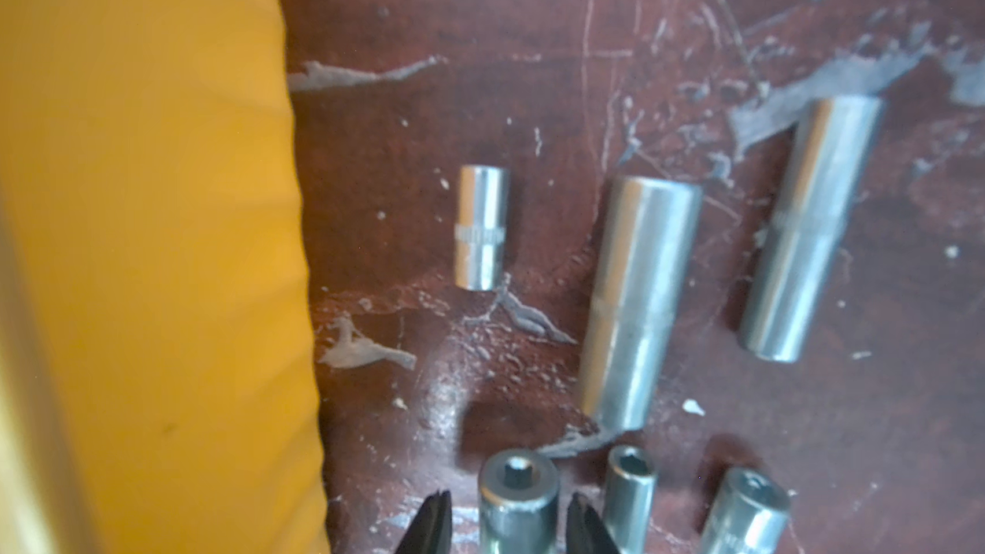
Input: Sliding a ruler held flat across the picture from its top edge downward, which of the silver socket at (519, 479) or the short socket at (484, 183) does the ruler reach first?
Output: The short socket
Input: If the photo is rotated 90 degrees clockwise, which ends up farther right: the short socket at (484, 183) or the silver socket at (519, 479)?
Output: The short socket
